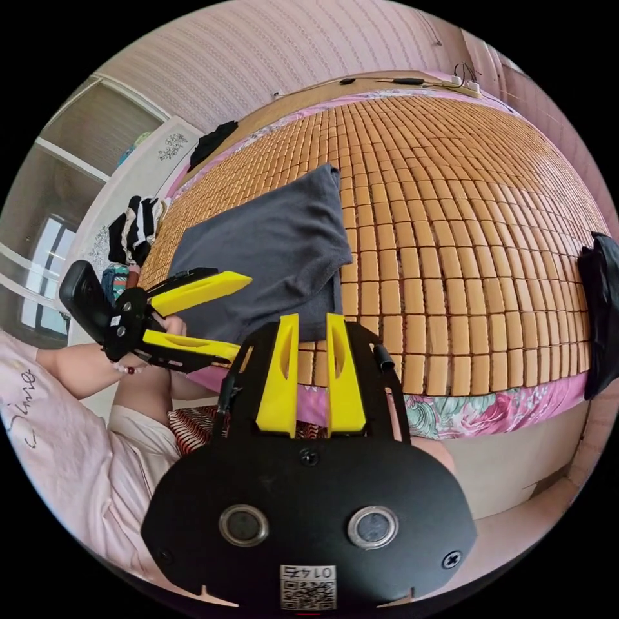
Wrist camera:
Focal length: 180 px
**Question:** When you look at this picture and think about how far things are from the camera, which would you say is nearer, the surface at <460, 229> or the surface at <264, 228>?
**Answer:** The surface at <460, 229>.

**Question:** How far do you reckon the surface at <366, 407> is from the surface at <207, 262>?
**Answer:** About 435 millimetres.

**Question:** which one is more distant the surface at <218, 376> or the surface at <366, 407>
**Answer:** The surface at <218, 376>.

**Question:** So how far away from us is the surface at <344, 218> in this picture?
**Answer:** About 243 millimetres.

